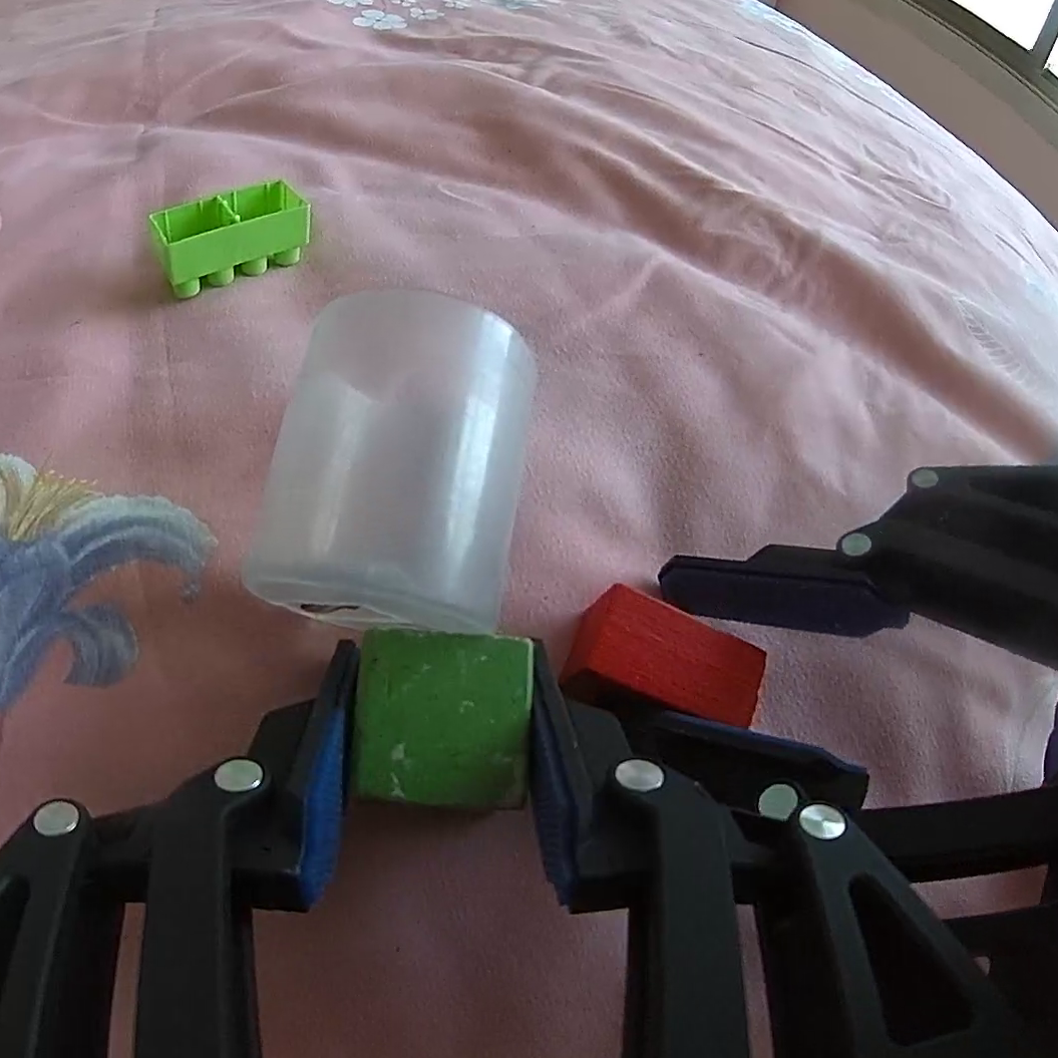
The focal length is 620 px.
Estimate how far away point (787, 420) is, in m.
0.16
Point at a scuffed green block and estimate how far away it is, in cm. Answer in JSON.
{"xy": [443, 716], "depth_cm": 9.4}
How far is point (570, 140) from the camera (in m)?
0.23
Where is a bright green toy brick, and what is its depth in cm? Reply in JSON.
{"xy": [232, 236], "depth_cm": 15.2}
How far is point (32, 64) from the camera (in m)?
0.29
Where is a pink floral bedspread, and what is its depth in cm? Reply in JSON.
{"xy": [639, 244], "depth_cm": 19.6}
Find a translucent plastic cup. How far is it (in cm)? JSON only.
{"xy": [394, 466], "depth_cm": 9.7}
